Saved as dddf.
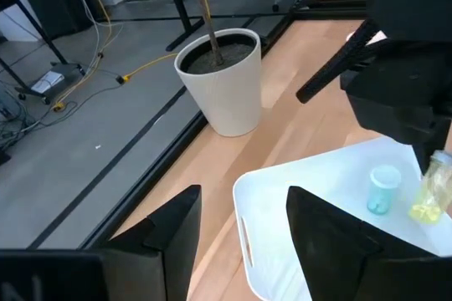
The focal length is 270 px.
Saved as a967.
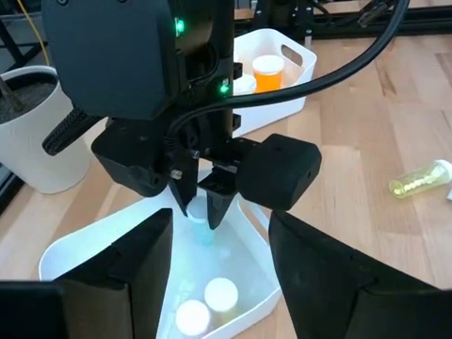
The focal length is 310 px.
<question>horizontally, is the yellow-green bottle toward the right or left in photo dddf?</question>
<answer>Right</answer>
